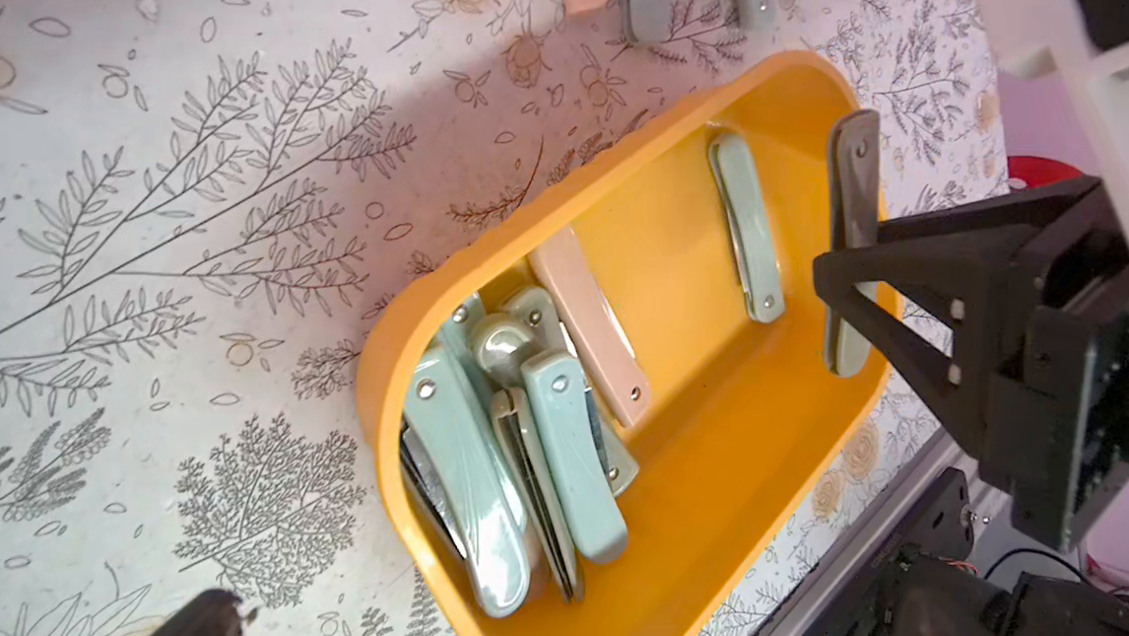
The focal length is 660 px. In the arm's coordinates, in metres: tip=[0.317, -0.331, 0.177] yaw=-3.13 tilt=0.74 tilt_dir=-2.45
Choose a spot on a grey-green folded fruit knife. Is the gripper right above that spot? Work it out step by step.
Grey-green folded fruit knife: at (852, 178)
Going straight down, the gripper lands at: (366, 431)
Offset right in the picture: about 0.161 m
Offset up in the picture: about 0.065 m
Picture right, in the arm's axes = (cos(yaw), sin(yaw)) = (cos(-3.13), sin(-3.13)) = (-1.000, -0.012)
Picture up, in the arm's axes = (-sin(yaw), cos(yaw)) = (0.012, -1.000)
Move = offset right * picture right + offset up * picture up = 0.161 * (-1.000, -0.012) + 0.065 * (0.012, -1.000) = (-0.160, -0.067) m
New position = tip + move = (0.317, -0.331) + (-0.160, -0.067) = (0.157, -0.398) m
Distance to move = sqrt((-0.160)^2 + (-0.067)^2) = 0.173 m
Lined up (within 0.02 m)? 0.173 >= 0.02, so no
